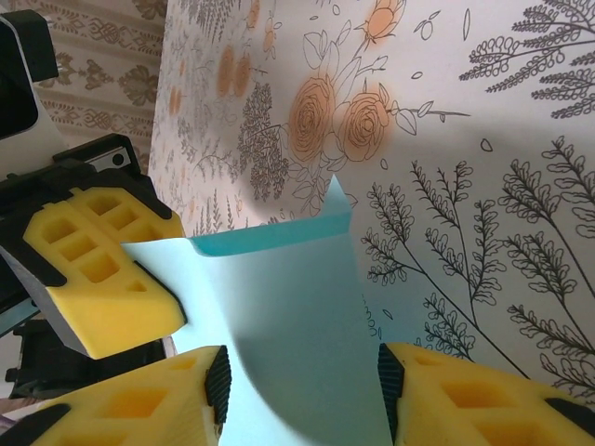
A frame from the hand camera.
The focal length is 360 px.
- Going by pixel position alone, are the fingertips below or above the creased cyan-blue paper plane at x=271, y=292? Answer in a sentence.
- In the picture, the fingertips are below the creased cyan-blue paper plane at x=271, y=292.
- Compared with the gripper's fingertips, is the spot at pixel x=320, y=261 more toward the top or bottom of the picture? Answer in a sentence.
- The spot at pixel x=320, y=261 is closer to the top edge than the gripper's fingertips.
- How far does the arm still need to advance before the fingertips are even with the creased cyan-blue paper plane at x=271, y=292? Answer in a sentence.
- Counting only the direction the gripper points, the creased cyan-blue paper plane at x=271, y=292 is ahead of the jaw tips by 10 mm.
